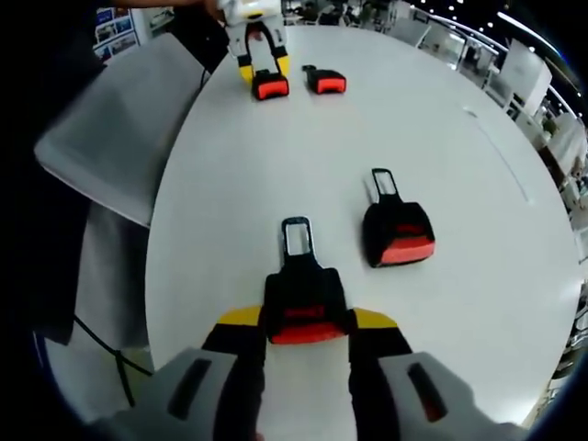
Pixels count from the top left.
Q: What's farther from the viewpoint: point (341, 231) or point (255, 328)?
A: point (341, 231)
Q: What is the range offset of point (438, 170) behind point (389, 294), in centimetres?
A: 5.2 cm
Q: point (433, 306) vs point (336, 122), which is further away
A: point (336, 122)
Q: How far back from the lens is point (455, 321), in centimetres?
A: 11.0 cm
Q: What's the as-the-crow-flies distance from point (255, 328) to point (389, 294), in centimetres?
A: 9.8 cm
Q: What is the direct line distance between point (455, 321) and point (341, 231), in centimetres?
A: 13.1 cm
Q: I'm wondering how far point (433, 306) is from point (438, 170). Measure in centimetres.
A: 15.3 cm
